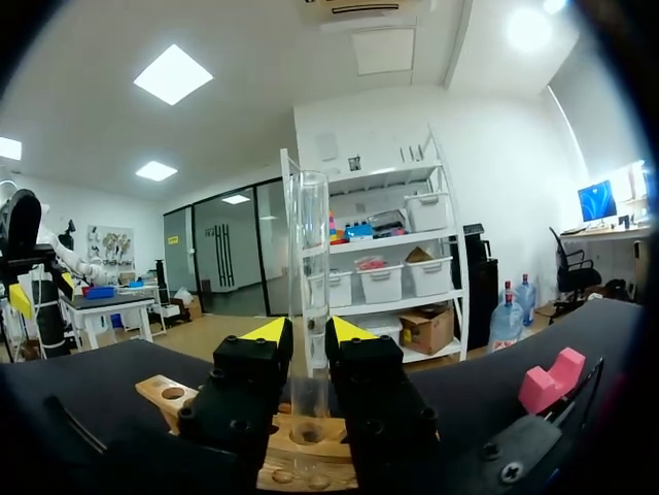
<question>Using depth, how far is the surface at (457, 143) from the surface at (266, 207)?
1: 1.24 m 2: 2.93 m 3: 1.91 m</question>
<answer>2: 2.93 m</answer>
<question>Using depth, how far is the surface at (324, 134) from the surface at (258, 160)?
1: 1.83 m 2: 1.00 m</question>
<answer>1: 1.83 m</answer>
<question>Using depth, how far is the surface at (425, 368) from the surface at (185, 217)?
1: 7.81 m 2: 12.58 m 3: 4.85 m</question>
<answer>3: 4.85 m</answer>
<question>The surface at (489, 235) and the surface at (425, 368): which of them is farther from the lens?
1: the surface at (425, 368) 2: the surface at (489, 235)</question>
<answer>2: the surface at (489, 235)</answer>
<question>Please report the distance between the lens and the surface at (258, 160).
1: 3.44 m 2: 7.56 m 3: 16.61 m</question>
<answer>1: 3.44 m</answer>
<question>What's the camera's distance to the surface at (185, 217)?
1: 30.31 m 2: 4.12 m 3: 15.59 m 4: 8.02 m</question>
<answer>2: 4.12 m</answer>
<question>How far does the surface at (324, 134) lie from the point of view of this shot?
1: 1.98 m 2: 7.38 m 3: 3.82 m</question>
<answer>1: 1.98 m</answer>
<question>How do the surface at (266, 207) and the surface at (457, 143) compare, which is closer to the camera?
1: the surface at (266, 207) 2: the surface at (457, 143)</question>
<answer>2: the surface at (457, 143)</answer>
